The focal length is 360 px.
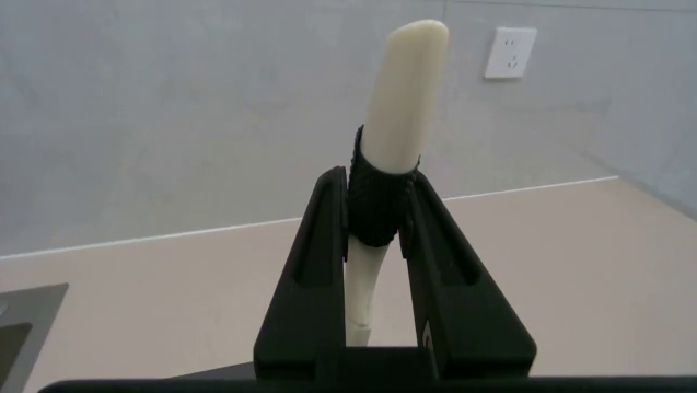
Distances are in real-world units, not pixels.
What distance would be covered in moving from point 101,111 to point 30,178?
15.0 centimetres

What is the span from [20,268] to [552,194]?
103.5cm

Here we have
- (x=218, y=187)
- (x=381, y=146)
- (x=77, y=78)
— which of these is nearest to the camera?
(x=381, y=146)

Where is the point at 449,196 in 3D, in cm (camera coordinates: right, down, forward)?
(22.6, 0.0, 80.9)

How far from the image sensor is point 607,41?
695 millimetres

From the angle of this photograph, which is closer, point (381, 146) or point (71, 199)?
point (381, 146)

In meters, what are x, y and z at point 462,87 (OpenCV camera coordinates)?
(0.210, -0.203, 0.665)

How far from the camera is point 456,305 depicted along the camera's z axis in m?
0.071

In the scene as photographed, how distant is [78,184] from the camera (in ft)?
1.742

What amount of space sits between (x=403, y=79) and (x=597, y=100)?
0.904 meters

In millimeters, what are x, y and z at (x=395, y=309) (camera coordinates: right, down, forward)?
(70, 170, 536)

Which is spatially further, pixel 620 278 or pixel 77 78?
pixel 620 278

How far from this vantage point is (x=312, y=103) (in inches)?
23.06

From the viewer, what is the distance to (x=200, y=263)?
59.0 cm

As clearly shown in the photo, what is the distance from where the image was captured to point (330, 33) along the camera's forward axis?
534 mm

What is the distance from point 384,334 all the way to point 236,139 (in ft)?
1.233

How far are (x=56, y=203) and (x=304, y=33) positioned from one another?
1.494 feet

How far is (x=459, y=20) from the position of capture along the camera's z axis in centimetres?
58.5

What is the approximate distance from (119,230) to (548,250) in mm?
783

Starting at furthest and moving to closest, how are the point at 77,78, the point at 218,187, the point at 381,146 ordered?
the point at 218,187
the point at 77,78
the point at 381,146

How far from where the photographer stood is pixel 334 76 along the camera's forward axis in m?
0.572

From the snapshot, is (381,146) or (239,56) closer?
(381,146)

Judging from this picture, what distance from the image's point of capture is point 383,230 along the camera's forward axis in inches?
4.07
